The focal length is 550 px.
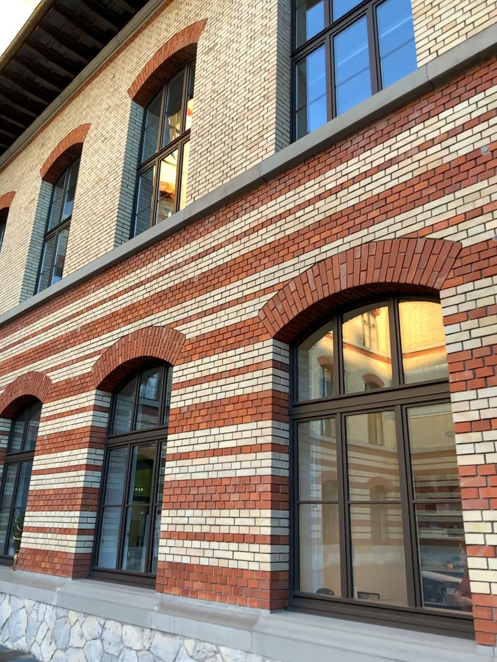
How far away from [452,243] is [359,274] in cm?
85

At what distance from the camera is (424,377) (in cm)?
428

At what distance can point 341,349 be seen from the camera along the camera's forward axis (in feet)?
16.1

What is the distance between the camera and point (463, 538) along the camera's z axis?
352 centimetres

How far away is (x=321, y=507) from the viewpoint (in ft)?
15.3

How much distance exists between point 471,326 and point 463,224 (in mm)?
807

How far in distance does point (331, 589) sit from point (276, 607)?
47 cm

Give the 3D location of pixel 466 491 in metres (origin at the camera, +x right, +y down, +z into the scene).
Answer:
(1.42, 1.08, 3.56)

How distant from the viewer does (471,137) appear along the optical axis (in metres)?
4.26

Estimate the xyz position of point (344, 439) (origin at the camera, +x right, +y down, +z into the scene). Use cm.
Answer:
(83, 100, 473)

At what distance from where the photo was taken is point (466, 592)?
346 cm

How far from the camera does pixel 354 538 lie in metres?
4.44

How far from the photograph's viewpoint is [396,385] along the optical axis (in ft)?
14.5

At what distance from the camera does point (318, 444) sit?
4863 mm

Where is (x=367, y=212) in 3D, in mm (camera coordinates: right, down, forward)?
(1054, -983, 4816)
